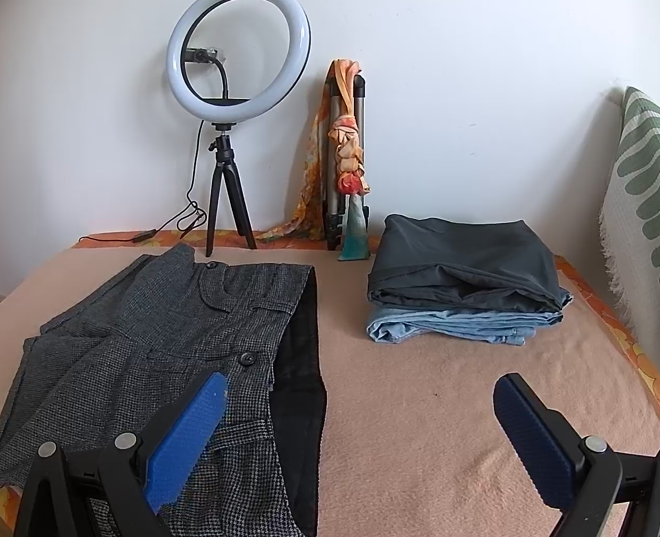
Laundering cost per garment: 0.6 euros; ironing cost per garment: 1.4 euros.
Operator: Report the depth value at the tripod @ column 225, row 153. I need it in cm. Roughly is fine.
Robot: The estimated depth of the tripod @ column 225, row 153 from the camera is 51 centimetres.
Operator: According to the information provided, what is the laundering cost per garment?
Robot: 0.6 euros per garment
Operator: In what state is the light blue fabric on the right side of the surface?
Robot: The light blue fabric is folded.
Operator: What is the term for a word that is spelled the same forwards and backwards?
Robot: Such a word is called a palindrome.
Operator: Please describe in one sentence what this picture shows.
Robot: The picture shows a dark checked garment and a stack of folded clothes on a pinkish-tan cover, with a ring light on a small tripod against a white wall and two gripper jaws in the foreground.
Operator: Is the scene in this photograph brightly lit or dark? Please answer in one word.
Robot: Bright
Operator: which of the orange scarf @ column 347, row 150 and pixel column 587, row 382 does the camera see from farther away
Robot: Between the orange scarf @ column 347, row 150 and pixel column 587, row 382, the one lying at greater depth is the orange scarf @ column 347, row 150.
